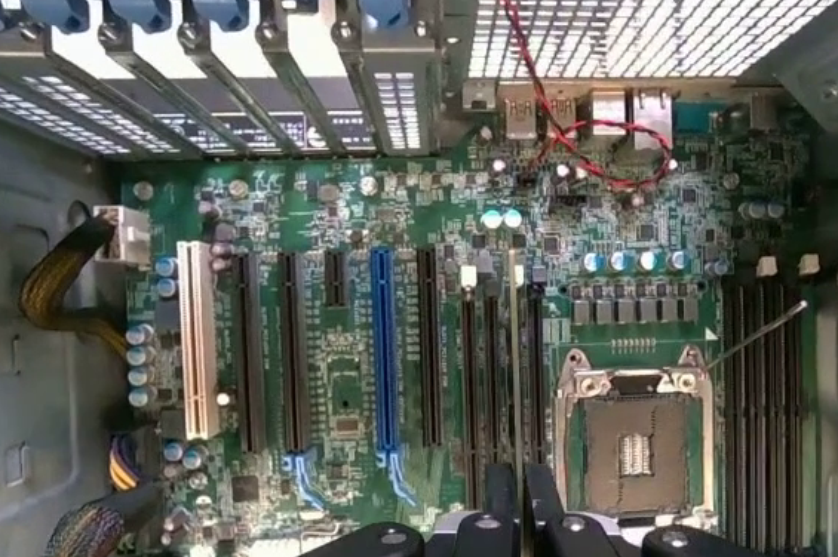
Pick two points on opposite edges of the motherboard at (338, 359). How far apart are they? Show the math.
Actual size ≈ 27.9 cm
Edge pixels: (129, 386), (725, 310)
Size in the image = sqrt((725 - 129)^2 + (386 - 310)^2) = 601 px
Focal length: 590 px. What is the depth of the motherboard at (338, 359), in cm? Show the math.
Distance from the camera = focal length * actual size / size in the image = 590 * 27.9 / 601 = 27.4 cm
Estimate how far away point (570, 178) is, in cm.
26.7
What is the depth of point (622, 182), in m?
0.27
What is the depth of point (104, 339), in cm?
25.4
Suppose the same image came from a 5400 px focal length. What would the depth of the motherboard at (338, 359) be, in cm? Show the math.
Distance from the camera = focal length * actual size / size in the image = 5400 * 27.9 / 601 = 250.7 cm
